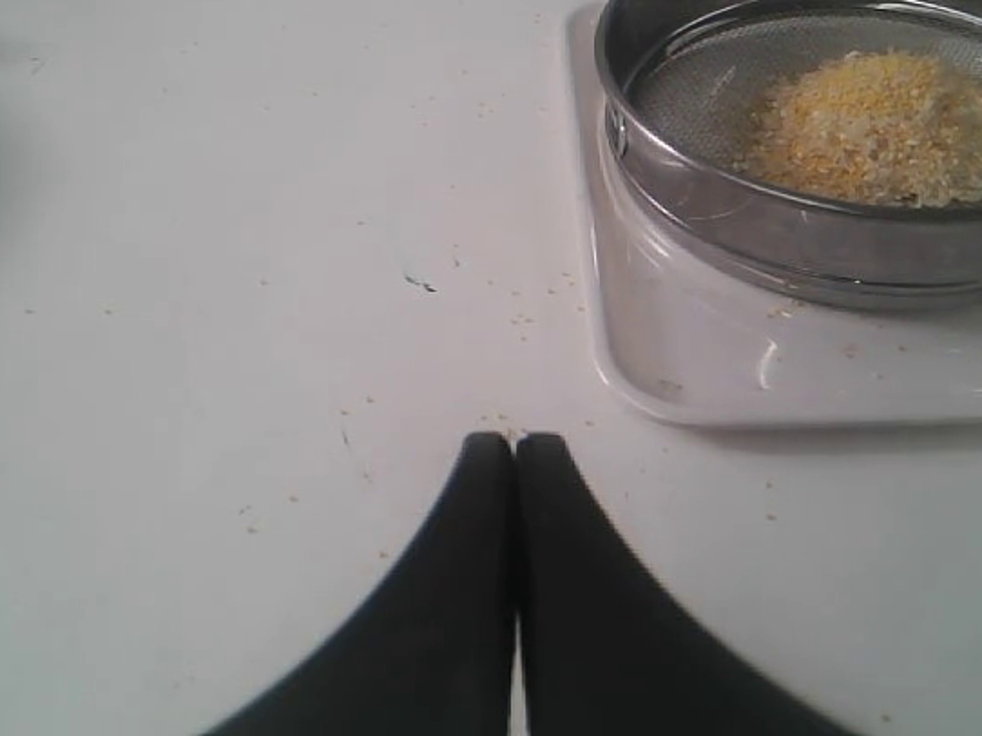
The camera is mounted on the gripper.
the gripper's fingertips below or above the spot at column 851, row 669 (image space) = above
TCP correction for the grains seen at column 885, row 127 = 0.143m to the right; 0.000m up
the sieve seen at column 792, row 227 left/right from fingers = 0.091m to the right
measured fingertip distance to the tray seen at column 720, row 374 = 0.184m
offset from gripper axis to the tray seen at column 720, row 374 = 0.070m to the right; 0.064m down
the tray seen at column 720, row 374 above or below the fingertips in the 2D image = above
